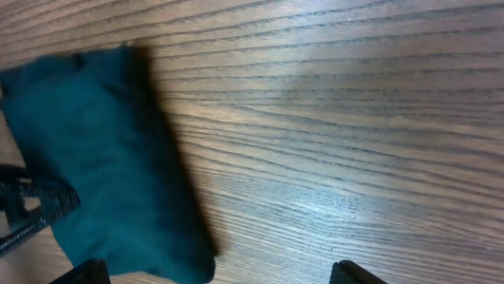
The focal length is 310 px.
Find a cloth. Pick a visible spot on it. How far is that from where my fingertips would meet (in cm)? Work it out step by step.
Where the fingertips would meet: at (217, 276), depth ≈ 9.5 cm
Cloth: at (86, 122), depth ≈ 22.4 cm
Ahead = object depth − fingertip depth = 22.4 − 9.5 = 12.9 cm
Right of the fingertips ≈ -9.6 cm
Down from the fingertips ≈ -6.5 cm
Distance = √(ahead² + right² + down²) = √(12.9² + (-9.6)² + (-6.5)²) = 17.3 cm
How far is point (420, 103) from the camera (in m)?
0.161
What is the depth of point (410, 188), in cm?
18.2
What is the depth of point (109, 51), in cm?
21.1
